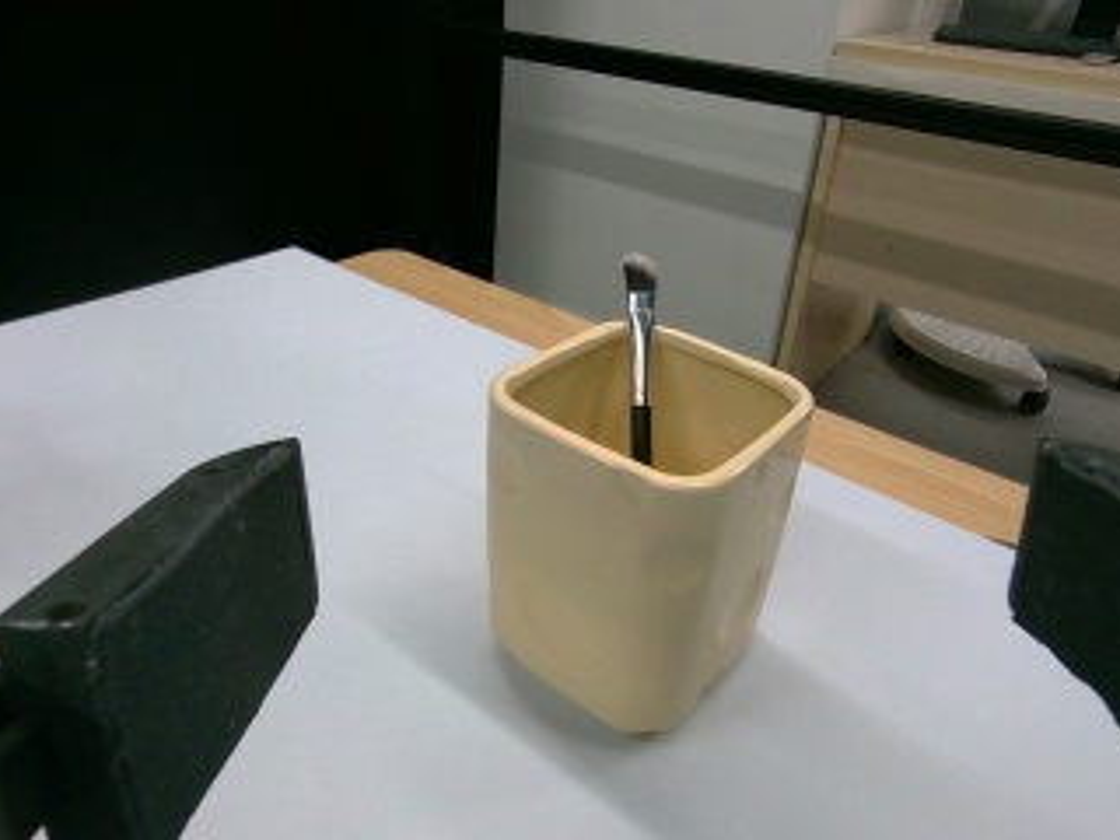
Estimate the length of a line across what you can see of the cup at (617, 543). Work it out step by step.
Physical size ≈ 13.0 cm
Endpoints: (580, 706), (667, 331)
Size in pixels = √((667 − 580)² + (706 − 331)²) = 385 px
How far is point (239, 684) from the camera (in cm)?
7.1
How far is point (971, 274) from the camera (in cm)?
129.2
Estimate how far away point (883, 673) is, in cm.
28.4
